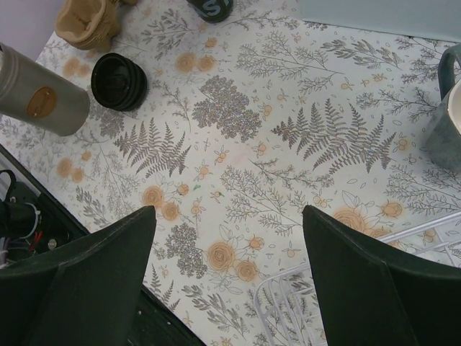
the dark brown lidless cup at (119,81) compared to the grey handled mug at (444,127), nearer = grey handled mug
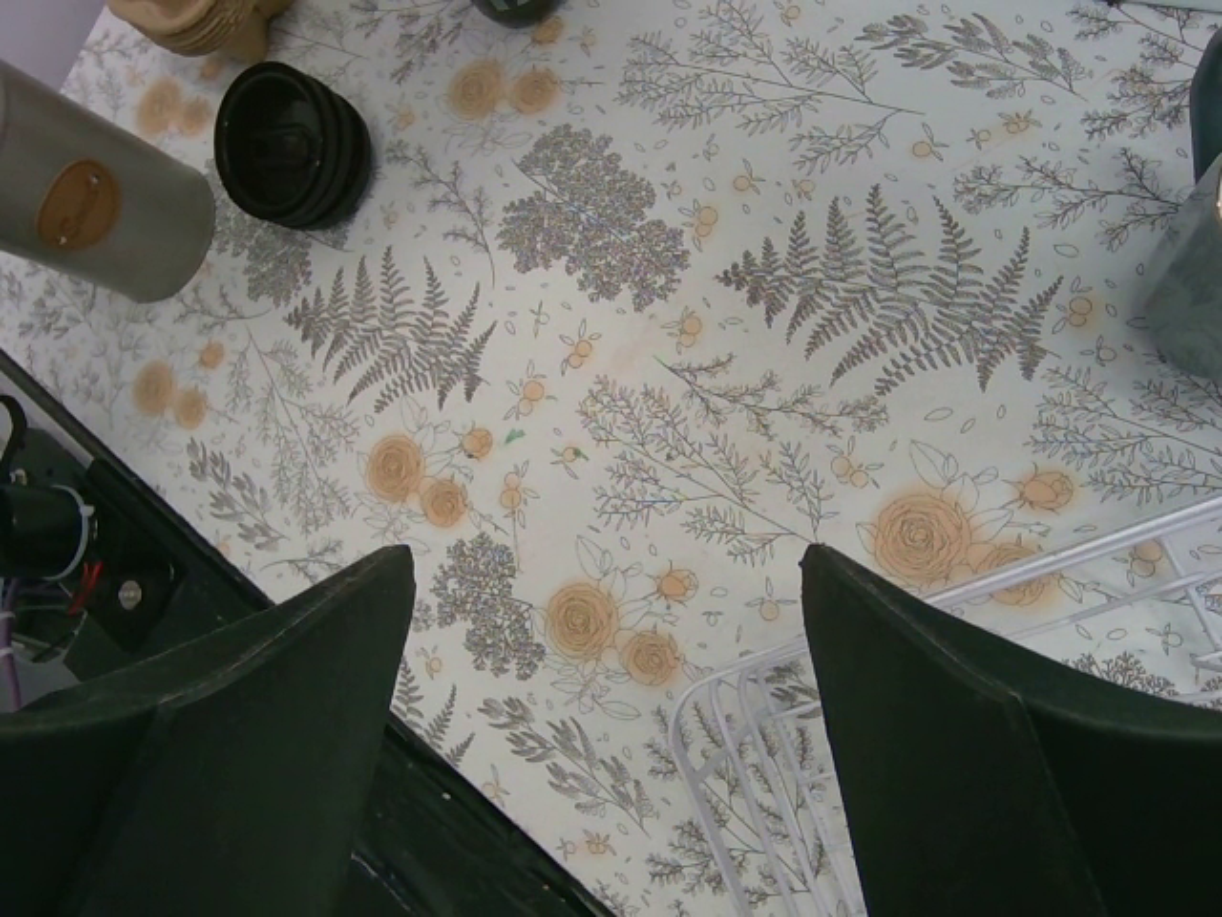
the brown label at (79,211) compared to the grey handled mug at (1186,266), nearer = grey handled mug
